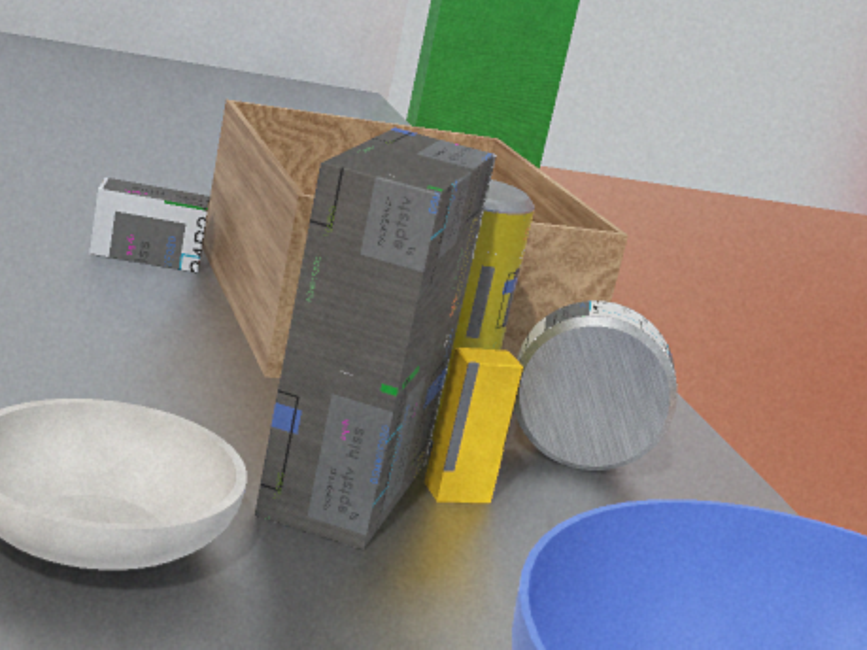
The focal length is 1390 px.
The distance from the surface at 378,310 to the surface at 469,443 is 11.1 centimeters.
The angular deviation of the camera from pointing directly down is 71 degrees.
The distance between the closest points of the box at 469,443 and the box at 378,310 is 0.5 centimeters.
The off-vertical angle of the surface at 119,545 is 10 degrees.
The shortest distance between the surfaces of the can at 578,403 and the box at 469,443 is 4.7 centimeters.
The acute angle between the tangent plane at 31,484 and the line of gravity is 60 degrees.
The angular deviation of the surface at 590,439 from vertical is 0 degrees.
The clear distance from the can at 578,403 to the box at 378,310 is 5.2 centimeters.
